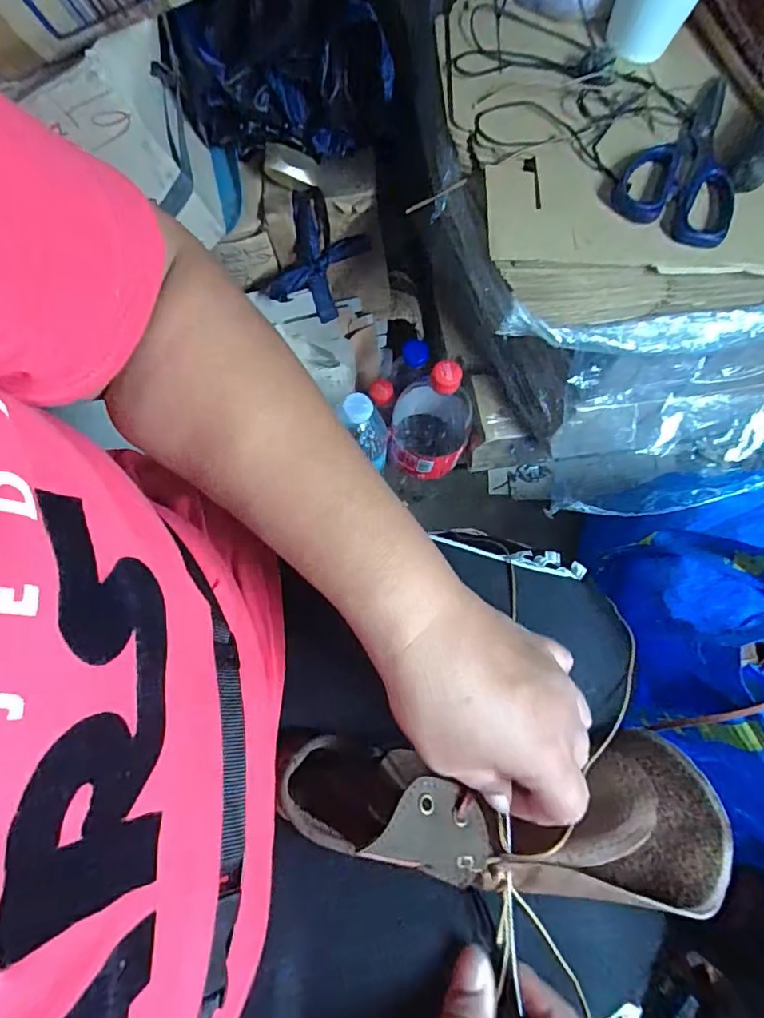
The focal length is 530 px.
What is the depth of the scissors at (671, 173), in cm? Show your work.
Edges: (713, 79), (713, 249)
Physical span across the view ≈ 12.8 cm
Span in pixels = 249 - 79 = 170 px
Depth = focal length × physical span / span in pixels = 530 × 12.8 / 170 = 39.9 cm
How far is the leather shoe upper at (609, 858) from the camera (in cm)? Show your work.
Edges: (277, 777), (734, 841)
Physical span across the view ≈ 25.6 cm
Span in pixels = √((734 - 277)² + (841 - 777)²) = 461 px
Depth = focal length × physical span / span in pixels = 530 × 25.6 / 461 = 29.4 cm
